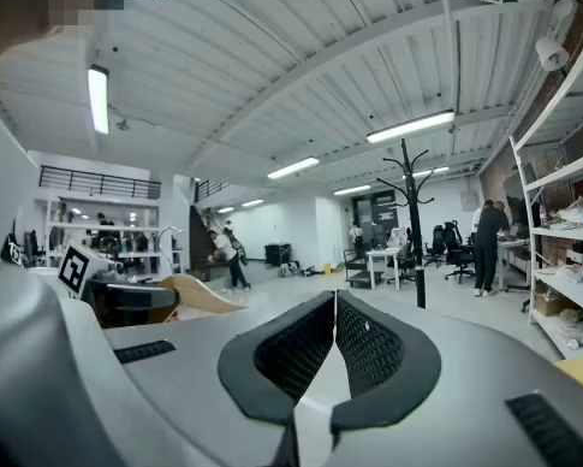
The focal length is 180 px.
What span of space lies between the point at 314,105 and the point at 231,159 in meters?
2.259

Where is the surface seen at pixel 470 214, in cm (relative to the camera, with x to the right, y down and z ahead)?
(518.8, -35.6, 369.8)

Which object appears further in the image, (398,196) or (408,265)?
(398,196)

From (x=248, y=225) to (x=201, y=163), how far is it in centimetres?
294.2

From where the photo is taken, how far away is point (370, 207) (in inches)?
190.67

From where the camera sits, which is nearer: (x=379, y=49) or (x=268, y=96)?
(x=379, y=49)

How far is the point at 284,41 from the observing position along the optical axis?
1096 millimetres

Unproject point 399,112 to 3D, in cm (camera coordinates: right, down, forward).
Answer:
(152.5, -175.5, 195.2)

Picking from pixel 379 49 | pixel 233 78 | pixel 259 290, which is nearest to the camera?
pixel 379 49

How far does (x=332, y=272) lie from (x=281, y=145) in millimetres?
3805

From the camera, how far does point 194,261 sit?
18.617 ft

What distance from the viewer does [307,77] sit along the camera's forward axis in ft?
4.381

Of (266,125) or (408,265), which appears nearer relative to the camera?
(266,125)

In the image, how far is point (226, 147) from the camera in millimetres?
3020

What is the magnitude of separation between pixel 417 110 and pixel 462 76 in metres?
0.822

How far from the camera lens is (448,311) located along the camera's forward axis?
1839 mm

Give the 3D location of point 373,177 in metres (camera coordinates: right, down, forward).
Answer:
(2.375, -1.622, 4.753)

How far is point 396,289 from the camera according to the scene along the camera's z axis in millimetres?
3039

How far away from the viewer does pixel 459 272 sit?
2.601 m

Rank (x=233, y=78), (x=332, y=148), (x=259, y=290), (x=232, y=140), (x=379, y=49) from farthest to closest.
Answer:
(x=259, y=290), (x=332, y=148), (x=232, y=140), (x=233, y=78), (x=379, y=49)

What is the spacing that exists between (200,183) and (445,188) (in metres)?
8.099

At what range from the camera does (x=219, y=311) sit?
260 mm

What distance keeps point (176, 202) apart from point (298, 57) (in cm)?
555.3
